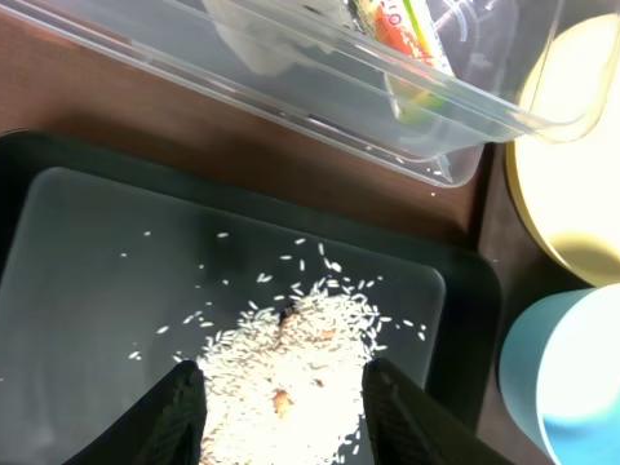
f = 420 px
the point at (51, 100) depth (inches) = 8.4
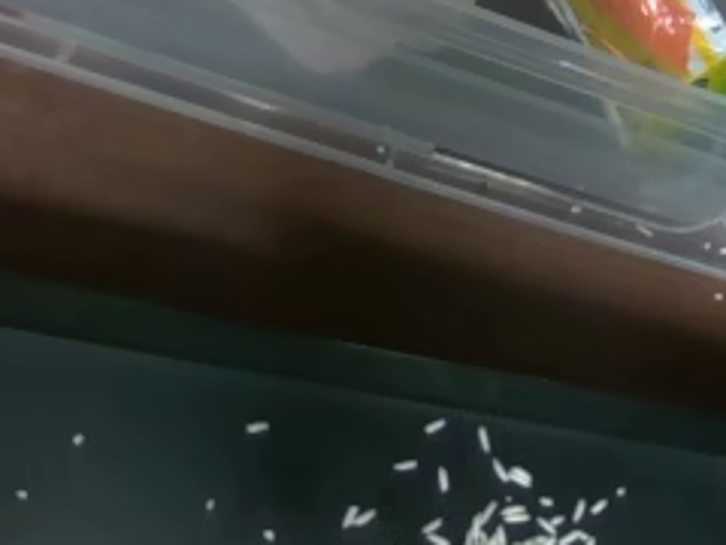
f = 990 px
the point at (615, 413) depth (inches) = 9.9
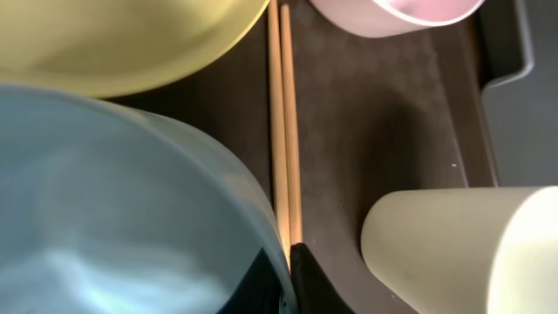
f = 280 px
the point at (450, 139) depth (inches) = 7.9
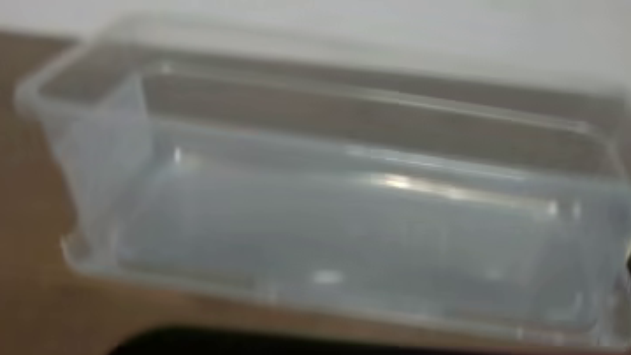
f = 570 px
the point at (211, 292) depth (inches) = 12.8
